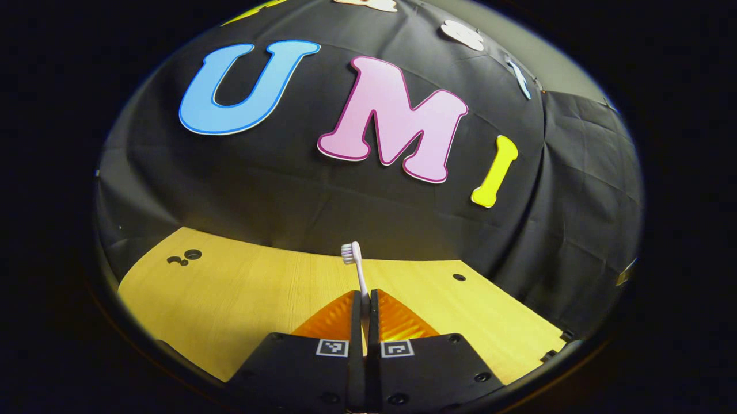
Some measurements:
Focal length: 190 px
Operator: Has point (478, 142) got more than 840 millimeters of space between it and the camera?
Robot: No.
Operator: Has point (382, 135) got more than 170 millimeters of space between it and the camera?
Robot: Yes.
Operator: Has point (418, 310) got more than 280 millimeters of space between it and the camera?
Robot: Yes.
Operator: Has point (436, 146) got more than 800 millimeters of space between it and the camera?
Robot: No.
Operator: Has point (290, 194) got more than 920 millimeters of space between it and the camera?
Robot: No.
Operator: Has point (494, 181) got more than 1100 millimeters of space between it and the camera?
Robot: No.
